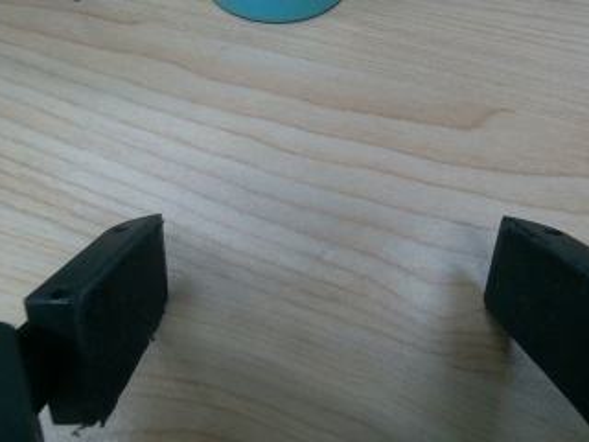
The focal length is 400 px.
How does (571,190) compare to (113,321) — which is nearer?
(113,321)

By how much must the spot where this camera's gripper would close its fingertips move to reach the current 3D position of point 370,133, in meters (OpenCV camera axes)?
(0.017, -0.034, 0.014)

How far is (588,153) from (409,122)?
5.5cm

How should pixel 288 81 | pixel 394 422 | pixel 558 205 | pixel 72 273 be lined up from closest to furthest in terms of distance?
pixel 72 273 < pixel 394 422 < pixel 558 205 < pixel 288 81

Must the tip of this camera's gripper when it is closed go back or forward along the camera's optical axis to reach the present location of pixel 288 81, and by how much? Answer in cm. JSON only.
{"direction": "forward", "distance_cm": 2.4}

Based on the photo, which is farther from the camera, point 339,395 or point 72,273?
point 339,395

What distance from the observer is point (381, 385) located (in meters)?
0.093

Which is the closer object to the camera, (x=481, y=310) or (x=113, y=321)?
(x=113, y=321)

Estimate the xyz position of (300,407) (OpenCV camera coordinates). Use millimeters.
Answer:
(1, 42, 90)

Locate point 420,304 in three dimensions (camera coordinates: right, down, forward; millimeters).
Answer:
(32, 21, 102)

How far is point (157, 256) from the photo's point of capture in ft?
0.273

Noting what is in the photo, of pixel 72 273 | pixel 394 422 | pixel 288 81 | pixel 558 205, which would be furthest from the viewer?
pixel 288 81

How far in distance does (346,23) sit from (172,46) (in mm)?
65

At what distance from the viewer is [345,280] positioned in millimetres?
104

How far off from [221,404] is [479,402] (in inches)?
2.31

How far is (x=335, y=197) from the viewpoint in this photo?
0.116 meters

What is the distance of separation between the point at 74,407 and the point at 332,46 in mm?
133

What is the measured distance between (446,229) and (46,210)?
11.3 centimetres

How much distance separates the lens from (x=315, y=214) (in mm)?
113

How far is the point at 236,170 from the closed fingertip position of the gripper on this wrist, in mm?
33

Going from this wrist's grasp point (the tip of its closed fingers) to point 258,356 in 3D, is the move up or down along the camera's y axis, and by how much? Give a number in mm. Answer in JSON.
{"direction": "down", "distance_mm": 26}

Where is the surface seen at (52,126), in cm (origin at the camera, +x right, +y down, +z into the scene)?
(-7.8, -3.1, 12.7)

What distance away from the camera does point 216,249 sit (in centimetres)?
10.8

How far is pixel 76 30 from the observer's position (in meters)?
0.148

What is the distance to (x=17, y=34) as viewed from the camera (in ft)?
0.483

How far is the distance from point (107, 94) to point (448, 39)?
122 millimetres

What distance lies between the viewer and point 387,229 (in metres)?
0.111
